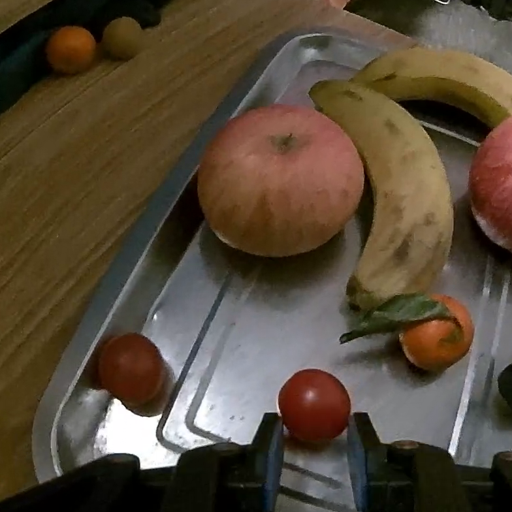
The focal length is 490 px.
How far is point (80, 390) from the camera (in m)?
0.170
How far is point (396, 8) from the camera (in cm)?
160.3
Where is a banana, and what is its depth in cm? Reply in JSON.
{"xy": [405, 196], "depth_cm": 20.3}
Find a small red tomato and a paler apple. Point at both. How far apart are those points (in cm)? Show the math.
Small red tomato: at (314, 403), depth ≈ 16.0 cm
Paler apple: at (279, 179), depth ≈ 17.3 cm
Gap across the image ≈ 7.9 cm
Depth gap = 17.3 − 16.0 = 1.3 cm
Total distance = √(gap across the image² + depth gap²) = √(7.9² + 1.3²) = 8.0 cm
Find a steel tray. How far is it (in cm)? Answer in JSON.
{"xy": [128, 274], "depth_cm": 18.9}
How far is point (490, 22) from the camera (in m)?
1.695
